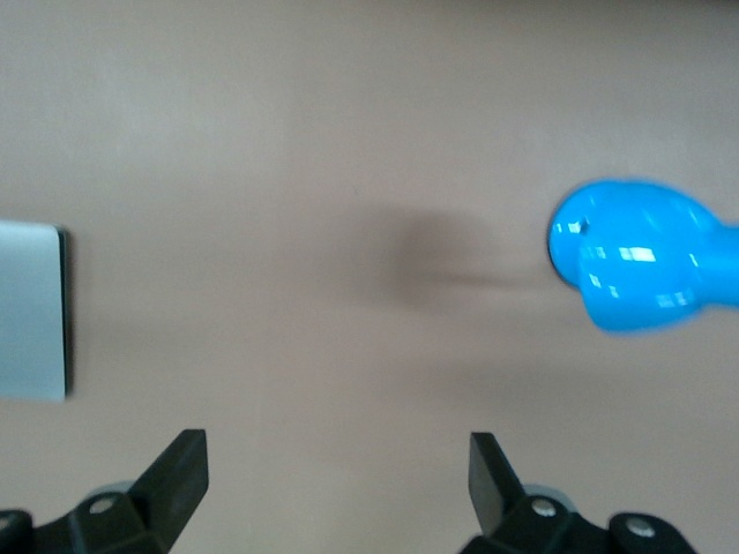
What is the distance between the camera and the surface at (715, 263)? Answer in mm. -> About 271mm.
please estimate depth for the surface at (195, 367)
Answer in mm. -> About 550mm.
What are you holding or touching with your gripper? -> Nothing, the gripper is empty.
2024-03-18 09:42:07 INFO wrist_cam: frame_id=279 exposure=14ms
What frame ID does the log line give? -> 279
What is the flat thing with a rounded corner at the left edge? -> It's a flat, silvery-grey object with a dark edge, possibly an electronic device, but too little of it shows to be sure.
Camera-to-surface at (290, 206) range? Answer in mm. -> About 523mm.
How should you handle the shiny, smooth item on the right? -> Grip it gently but firmly, since its smooth, glossy surface could slip.
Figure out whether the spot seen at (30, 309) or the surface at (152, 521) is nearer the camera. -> The surface at (152, 521).
